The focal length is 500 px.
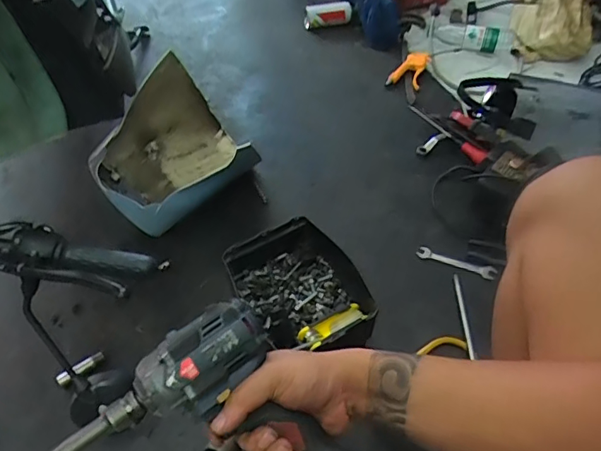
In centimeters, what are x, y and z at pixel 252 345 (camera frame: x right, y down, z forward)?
(-4.1, 10.3, 43.4)

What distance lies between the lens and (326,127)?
1295 mm

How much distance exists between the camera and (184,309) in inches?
37.04

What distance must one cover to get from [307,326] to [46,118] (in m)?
0.491

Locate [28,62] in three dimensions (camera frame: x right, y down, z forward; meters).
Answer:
(-0.363, -0.218, 0.672)

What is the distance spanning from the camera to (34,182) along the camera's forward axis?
113.5 cm

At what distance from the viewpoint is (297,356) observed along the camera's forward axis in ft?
1.446

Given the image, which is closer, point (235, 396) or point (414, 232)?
point (235, 396)

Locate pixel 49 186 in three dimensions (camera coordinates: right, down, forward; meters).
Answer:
(-0.569, -0.088, 1.142)

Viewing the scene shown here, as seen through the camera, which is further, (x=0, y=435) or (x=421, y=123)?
(x=421, y=123)

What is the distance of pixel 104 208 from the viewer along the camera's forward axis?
0.954 meters

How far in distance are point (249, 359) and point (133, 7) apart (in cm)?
136.5

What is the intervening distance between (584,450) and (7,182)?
1.160m

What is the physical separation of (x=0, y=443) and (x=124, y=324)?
248mm

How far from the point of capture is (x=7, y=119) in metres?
0.657

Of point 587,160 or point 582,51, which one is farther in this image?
point 582,51

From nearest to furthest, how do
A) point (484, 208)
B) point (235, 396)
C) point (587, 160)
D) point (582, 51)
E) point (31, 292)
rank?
point (235, 396)
point (587, 160)
point (31, 292)
point (484, 208)
point (582, 51)

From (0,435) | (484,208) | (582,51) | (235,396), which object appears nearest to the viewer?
(235,396)

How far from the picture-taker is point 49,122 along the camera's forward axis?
0.740 metres

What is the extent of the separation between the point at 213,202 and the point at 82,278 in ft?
1.152

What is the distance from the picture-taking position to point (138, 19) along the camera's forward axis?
147.7 centimetres

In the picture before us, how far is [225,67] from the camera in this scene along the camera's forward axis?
1.336 meters

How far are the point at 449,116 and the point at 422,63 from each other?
0.185 metres
